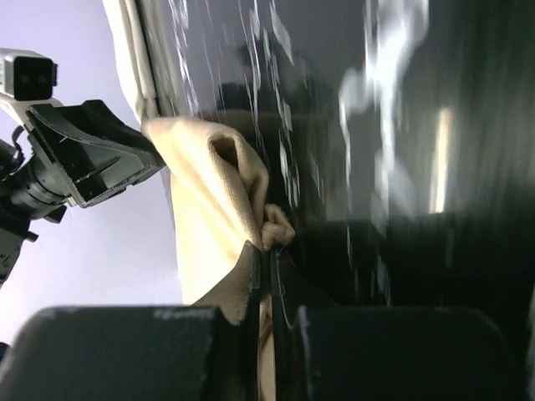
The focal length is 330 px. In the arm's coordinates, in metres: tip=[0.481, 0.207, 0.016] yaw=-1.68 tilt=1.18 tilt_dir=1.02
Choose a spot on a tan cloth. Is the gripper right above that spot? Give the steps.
Tan cloth: pixel (220, 180)
Going straight down, the gripper lands at: (280, 243)
Error right in the image ≈ -0.011 m
Error up in the image ≈ 0.032 m
Image right, in the arm's axes = (cos(yaw), sin(yaw)) = (cos(-1.68), sin(-1.68)) = (-0.109, -0.994)
Image up, in the arm's axes = (-sin(yaw), cos(yaw)) = (0.994, -0.109)
Move = error right × image right + error up × image up = -0.011 × (-0.109, -0.994) + 0.032 × (0.994, -0.109) = (0.033, 0.007) m
Goal = tip + move = (0.481, 0.207) + (0.033, 0.007) = (0.514, 0.214) m
Length of the move = √(0.033² + 0.007²) = 0.034 m
Lined up (within 0.02 m)? 0.034 ≥ 0.02, so no
